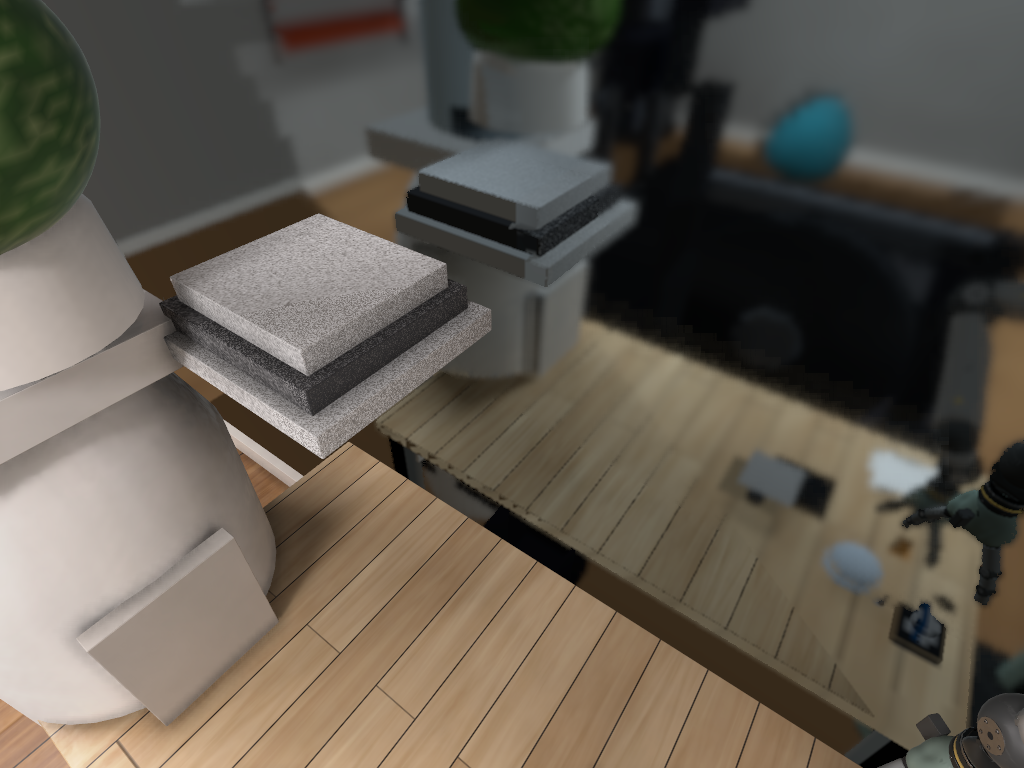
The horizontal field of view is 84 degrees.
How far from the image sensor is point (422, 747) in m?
0.992

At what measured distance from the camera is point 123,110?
1.406 meters

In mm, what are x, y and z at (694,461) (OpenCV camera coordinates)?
(291, 124, 901)

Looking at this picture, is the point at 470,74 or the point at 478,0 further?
the point at 470,74

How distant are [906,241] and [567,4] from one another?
0.449 meters

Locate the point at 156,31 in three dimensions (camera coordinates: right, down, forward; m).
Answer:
(-0.720, -0.714, 1.145)

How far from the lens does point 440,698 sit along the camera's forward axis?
41.47 inches

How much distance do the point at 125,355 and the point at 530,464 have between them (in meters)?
0.726

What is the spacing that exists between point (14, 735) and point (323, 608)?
129.3 centimetres

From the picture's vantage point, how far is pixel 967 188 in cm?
52.2

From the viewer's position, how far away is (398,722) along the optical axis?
1.022 metres

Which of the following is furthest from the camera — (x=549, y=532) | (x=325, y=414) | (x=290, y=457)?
(x=290, y=457)

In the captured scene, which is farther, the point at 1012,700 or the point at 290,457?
the point at 290,457

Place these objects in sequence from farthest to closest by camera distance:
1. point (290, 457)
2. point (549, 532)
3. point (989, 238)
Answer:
point (290, 457)
point (549, 532)
point (989, 238)

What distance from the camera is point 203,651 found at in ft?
3.318

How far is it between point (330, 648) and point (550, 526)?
1.675ft

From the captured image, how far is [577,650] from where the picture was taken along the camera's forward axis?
112.4cm

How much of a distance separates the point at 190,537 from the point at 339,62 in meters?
0.809

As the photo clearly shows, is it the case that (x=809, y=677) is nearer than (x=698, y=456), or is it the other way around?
(x=698, y=456)

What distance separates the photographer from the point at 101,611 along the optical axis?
856 millimetres

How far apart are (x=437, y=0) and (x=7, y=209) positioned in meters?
0.546

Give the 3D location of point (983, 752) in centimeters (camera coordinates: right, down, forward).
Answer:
(46.4, 36.3, 55.6)

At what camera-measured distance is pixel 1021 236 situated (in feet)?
1.696
